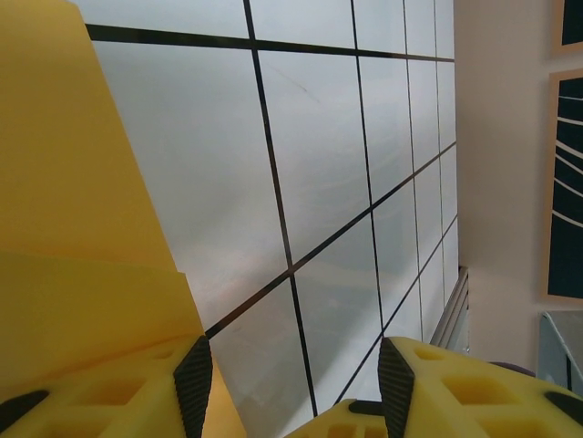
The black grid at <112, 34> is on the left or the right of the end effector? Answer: Left.
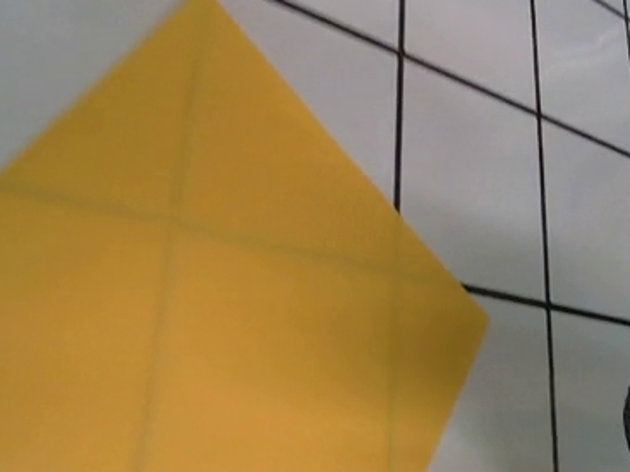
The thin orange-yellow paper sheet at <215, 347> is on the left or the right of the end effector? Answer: Left.
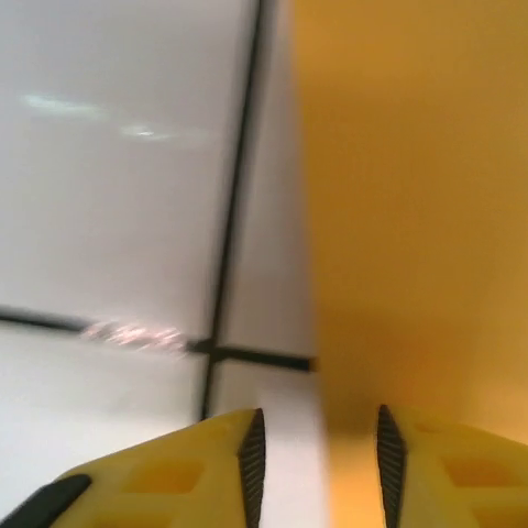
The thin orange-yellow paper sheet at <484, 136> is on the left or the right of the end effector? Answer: Right.
